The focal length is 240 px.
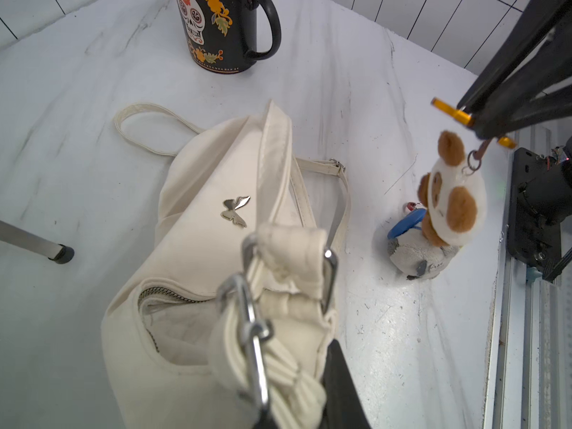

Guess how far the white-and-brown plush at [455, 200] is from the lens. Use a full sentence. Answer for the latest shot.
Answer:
The distance from the camera to the white-and-brown plush at [455, 200] is 5.5 inches.
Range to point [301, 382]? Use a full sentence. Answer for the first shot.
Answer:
The depth of point [301, 382] is 2.6 inches.
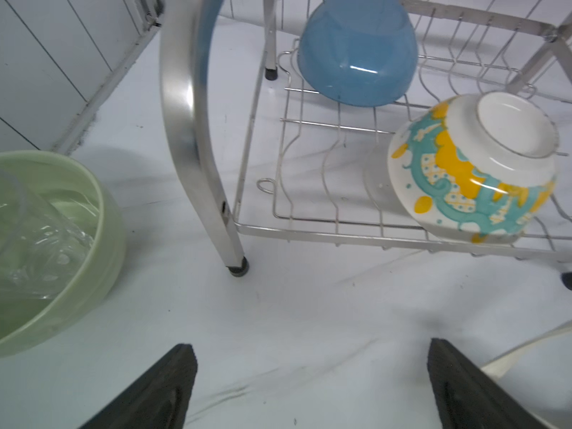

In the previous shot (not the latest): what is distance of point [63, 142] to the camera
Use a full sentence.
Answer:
The distance between the lens and point [63, 142] is 11.3 inches.
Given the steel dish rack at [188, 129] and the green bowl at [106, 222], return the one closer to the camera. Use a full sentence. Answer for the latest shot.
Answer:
Checking the steel dish rack at [188, 129] against the green bowl at [106, 222], the one with less depth is the steel dish rack.
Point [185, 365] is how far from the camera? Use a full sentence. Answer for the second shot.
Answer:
The z-distance from the camera to point [185, 365] is 3.4 inches.
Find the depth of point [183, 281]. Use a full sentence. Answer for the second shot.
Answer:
Along the camera's viewing axis, point [183, 281] is 7.3 inches out.
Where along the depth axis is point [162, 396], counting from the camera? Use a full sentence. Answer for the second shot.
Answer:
Point [162, 396] appears at a camera distance of 2.9 inches.
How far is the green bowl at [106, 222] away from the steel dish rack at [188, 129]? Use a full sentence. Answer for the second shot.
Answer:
The green bowl at [106, 222] and the steel dish rack at [188, 129] are 3.7 inches apart.
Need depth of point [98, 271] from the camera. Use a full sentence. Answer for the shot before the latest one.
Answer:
Along the camera's viewing axis, point [98, 271] is 9.4 inches out.
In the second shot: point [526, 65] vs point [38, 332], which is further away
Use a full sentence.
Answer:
Comparing point [526, 65] with point [38, 332], the object at greater depth is point [526, 65].
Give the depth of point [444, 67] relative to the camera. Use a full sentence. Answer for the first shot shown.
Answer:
The distance between the camera and point [444, 67] comes out to 17.4 inches.
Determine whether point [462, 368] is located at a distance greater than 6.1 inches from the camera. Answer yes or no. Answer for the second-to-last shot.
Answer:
Yes
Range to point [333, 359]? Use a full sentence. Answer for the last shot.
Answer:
From where the picture was taken, point [333, 359] is about 6.8 inches away.
